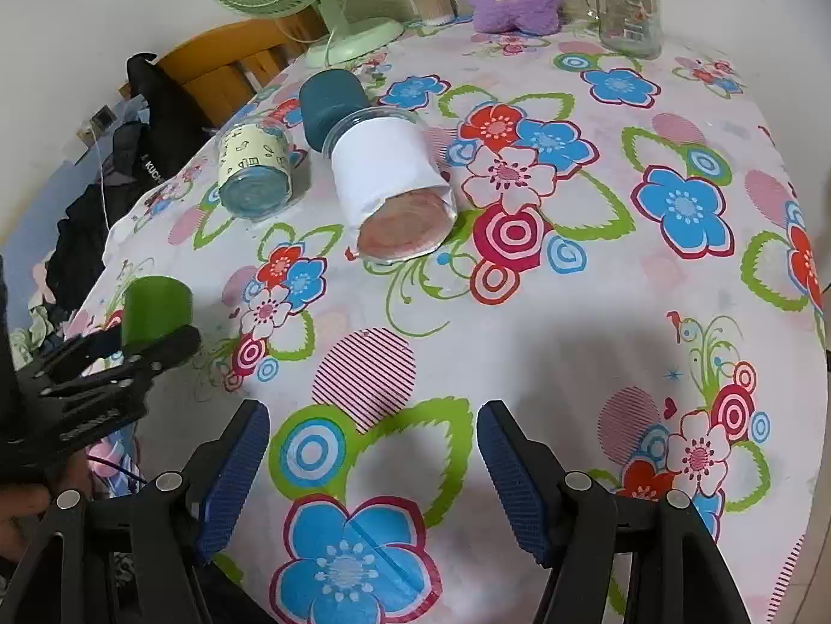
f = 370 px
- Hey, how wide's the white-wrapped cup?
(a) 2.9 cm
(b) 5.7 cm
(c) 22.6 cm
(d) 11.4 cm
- (b) 5.7 cm
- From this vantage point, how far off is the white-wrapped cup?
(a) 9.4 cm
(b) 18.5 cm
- (b) 18.5 cm
